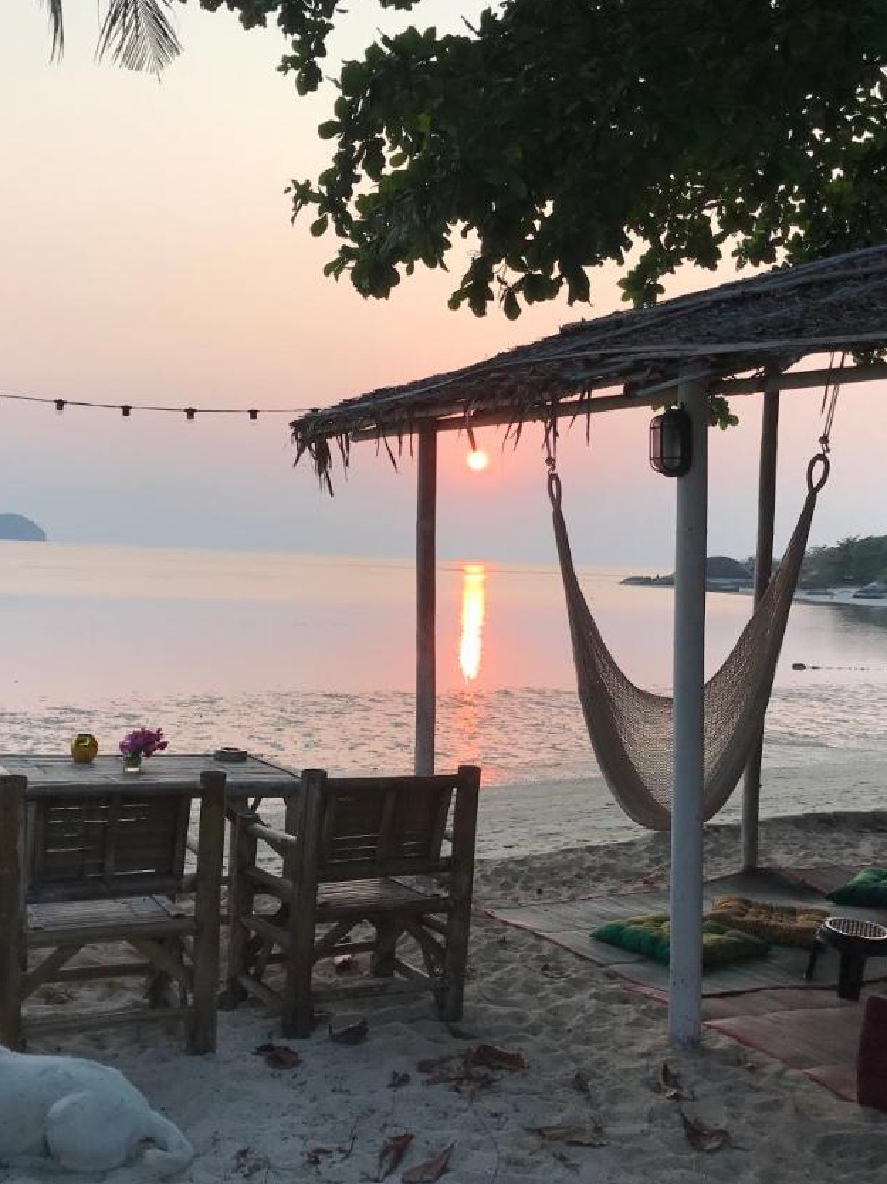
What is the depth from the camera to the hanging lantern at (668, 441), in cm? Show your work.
Opposite edges: (670, 406), (670, 478)
True span parallel to the image plane: about 19.3 cm
Span in pixels = 478 - 406 = 72 px
Focal length: about 1230 px
Distance = focal length * true span / span in pixels = 1230 * 19.3 / 72 = 329.7 cm
